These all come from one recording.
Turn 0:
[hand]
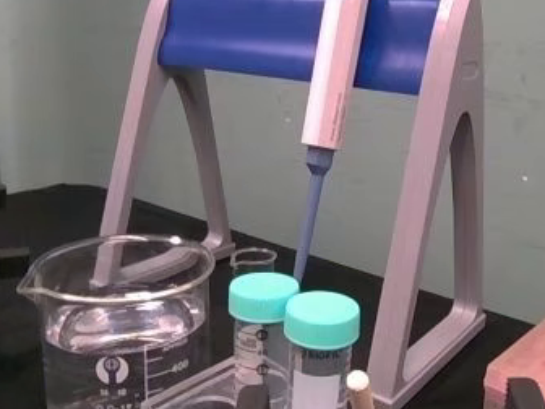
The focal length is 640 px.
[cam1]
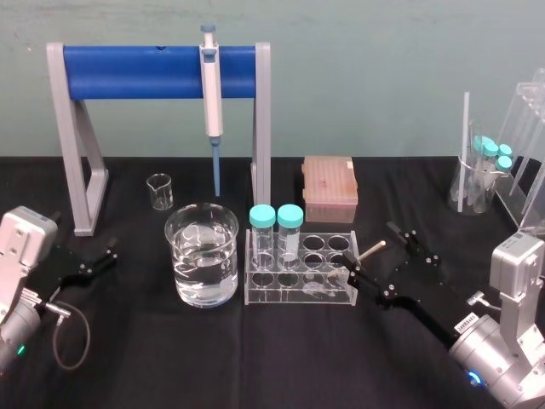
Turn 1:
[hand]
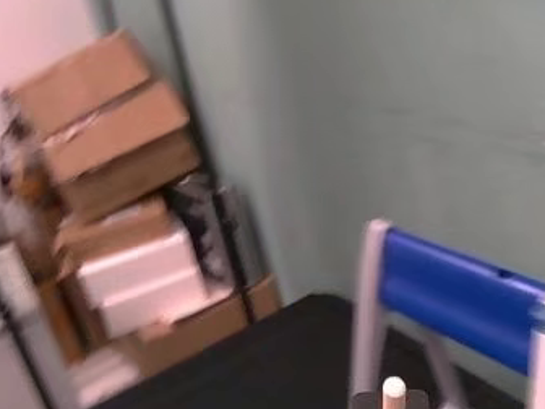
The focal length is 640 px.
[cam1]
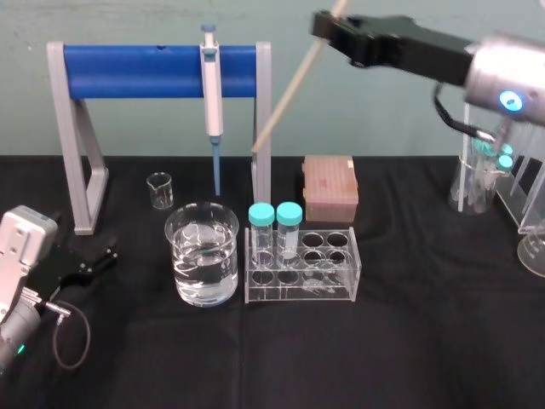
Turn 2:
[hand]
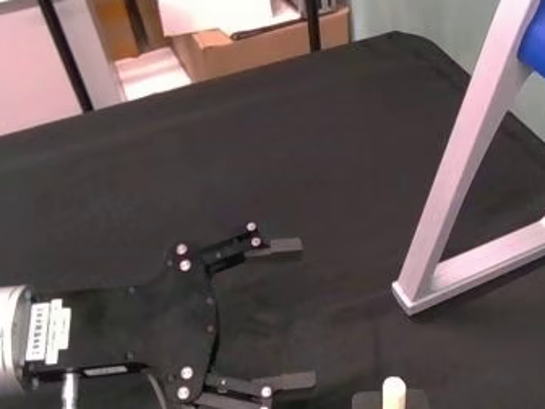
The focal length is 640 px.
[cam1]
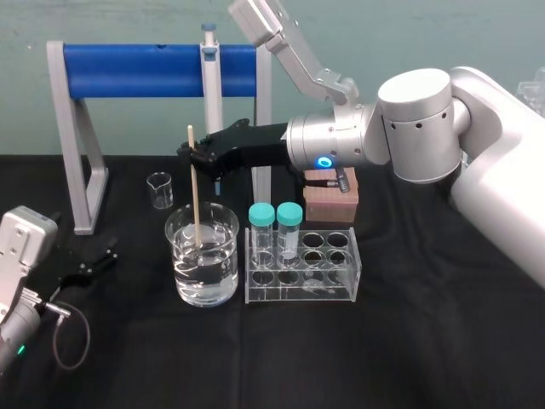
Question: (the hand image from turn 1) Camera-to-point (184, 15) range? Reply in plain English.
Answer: Somewhere near 1.773 m.

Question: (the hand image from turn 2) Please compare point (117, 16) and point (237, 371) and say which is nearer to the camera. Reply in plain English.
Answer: Going with point (237, 371).

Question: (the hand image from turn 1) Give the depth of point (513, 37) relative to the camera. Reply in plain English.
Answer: The camera is 0.845 m from point (513, 37).

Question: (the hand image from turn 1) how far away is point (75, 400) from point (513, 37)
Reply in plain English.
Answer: 1.178 m or so.

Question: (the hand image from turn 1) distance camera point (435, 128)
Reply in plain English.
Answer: 1.058 m or so.

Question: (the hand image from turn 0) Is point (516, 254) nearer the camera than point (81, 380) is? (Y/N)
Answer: N

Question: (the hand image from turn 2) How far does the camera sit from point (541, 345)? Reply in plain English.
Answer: Point (541, 345) sits about 0.439 m away.

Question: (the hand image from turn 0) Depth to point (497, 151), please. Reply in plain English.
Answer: I'd estimate 0.807 m.

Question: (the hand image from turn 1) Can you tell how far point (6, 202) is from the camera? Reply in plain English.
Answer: Roughly 2.543 m from the viewpoint.

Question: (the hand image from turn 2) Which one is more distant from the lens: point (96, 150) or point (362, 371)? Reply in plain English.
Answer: Point (96, 150) sits farther back.

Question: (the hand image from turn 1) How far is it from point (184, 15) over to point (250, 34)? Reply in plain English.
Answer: I'd say 0.360 m.

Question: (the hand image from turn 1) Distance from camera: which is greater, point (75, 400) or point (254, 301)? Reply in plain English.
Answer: Point (254, 301) sits farther back.

